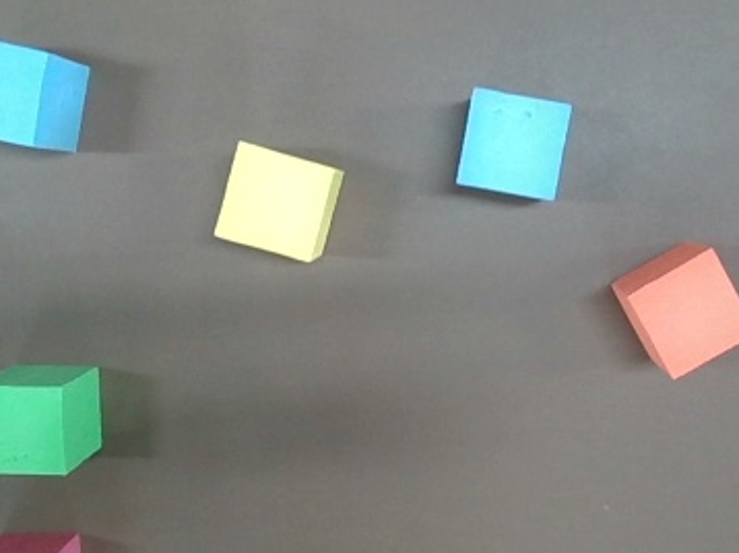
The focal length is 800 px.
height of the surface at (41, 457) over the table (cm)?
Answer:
Its height is 6.2 centimeters.
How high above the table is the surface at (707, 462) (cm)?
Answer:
It's 0.0 centimeters up.
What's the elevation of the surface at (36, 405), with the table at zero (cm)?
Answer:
It's 6.1 centimeters up.
